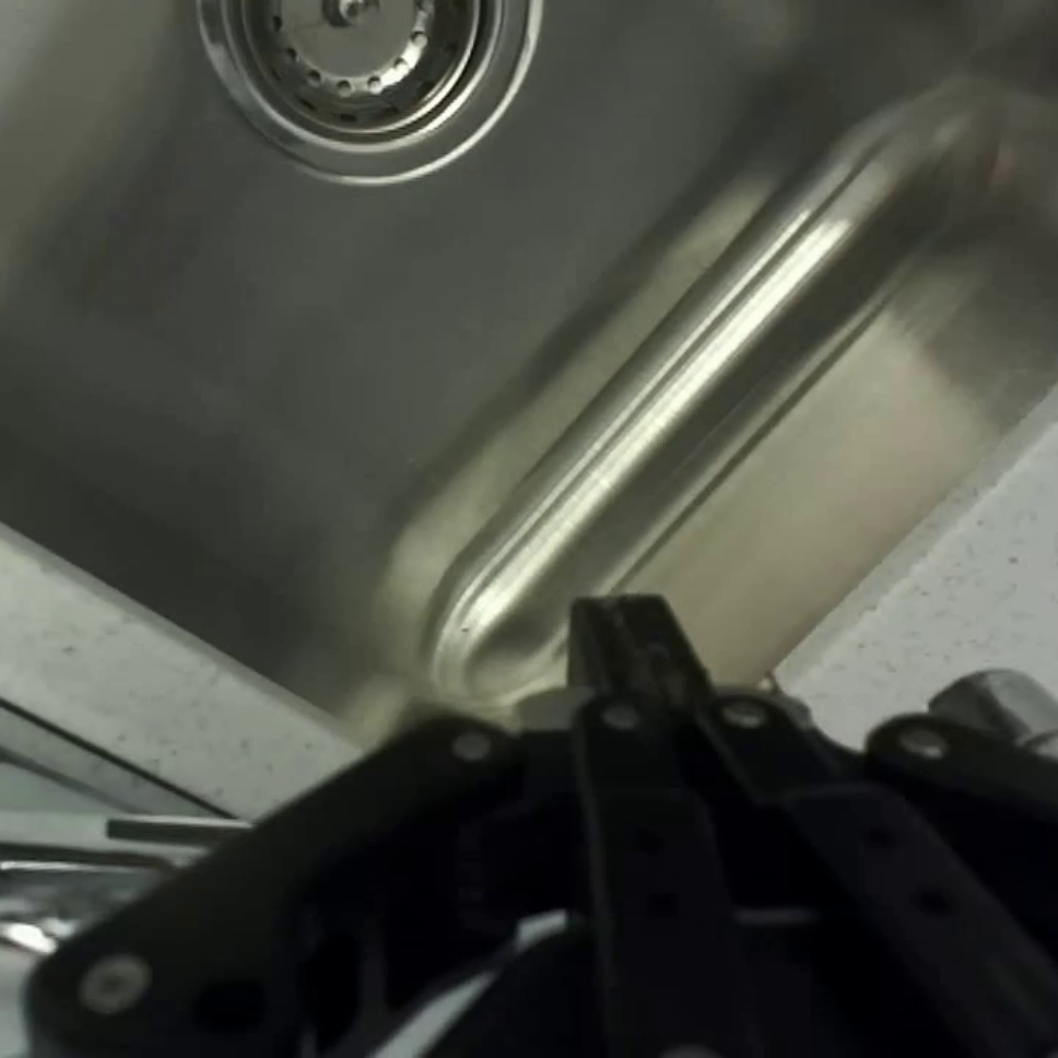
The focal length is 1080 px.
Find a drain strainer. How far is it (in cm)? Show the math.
Location: (369, 83)
Edge pixels: (228, 91), (513, 91)
Size in the image = 513 − 228 = 285 px
Actual size ≈ 10.1 cm
Depth = focal length × actual size ÷ size in the image = 1080 × 10.1 ÷ 285 = 38.3 cm
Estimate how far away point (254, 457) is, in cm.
40.2
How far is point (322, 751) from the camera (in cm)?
28.5
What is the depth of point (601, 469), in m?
0.422
